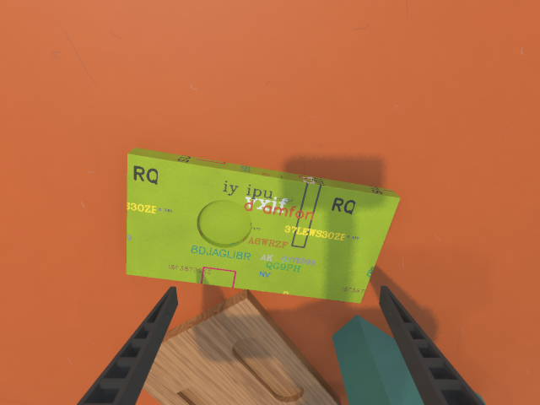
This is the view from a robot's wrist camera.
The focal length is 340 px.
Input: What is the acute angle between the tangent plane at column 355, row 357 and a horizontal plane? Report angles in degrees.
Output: 90
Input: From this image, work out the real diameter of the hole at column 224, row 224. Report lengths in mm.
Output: 30
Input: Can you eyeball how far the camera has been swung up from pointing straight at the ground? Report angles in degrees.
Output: 25
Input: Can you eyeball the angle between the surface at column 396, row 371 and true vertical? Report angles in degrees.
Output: 0
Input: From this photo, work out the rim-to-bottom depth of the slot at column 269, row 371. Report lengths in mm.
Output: 5
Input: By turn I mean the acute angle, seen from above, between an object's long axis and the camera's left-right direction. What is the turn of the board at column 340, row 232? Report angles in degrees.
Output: 11
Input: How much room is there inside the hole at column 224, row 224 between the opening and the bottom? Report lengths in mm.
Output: 4
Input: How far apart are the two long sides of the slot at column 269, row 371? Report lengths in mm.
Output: 23
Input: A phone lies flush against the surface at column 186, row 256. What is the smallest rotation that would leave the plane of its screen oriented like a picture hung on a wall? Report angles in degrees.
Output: 90
